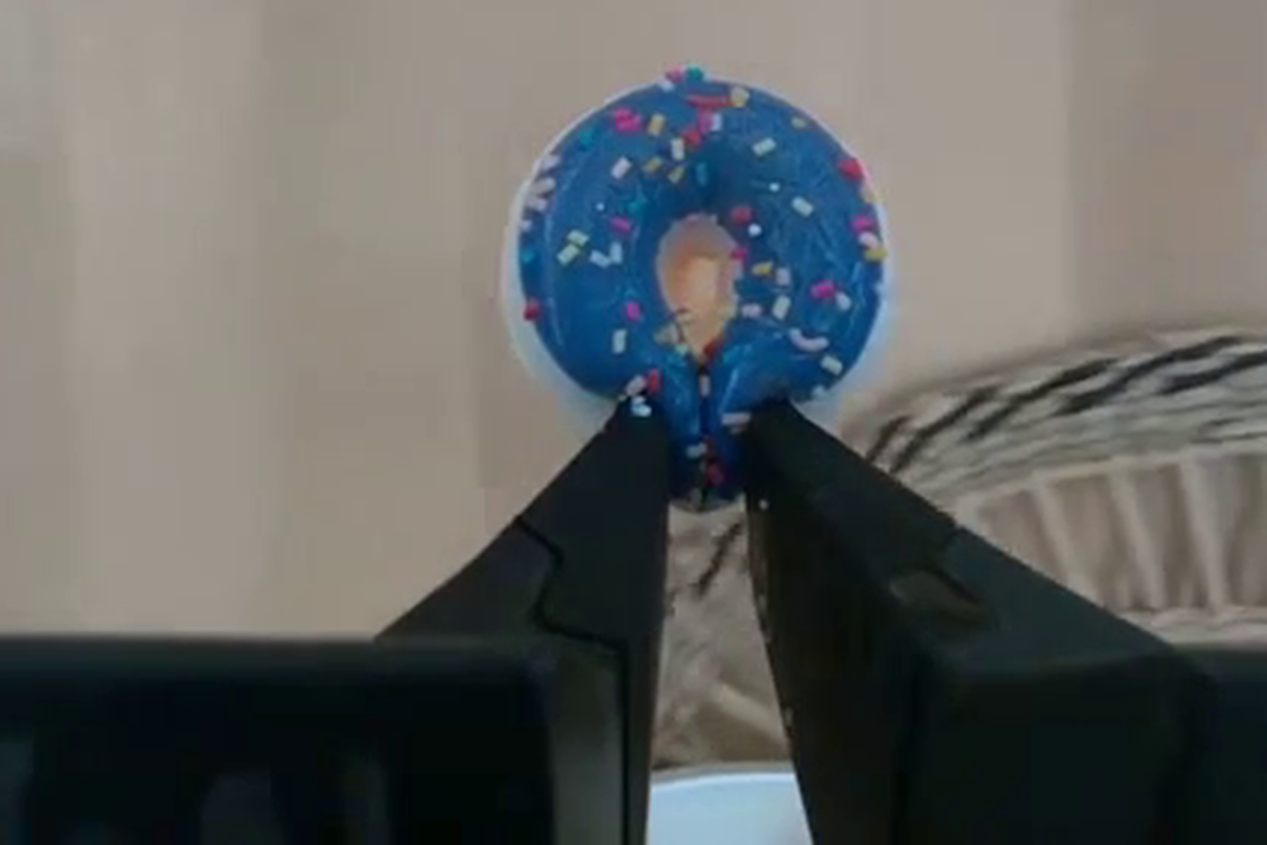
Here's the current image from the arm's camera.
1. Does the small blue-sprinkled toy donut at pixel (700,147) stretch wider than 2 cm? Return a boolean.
true
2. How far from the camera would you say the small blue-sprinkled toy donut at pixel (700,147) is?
10.7 cm
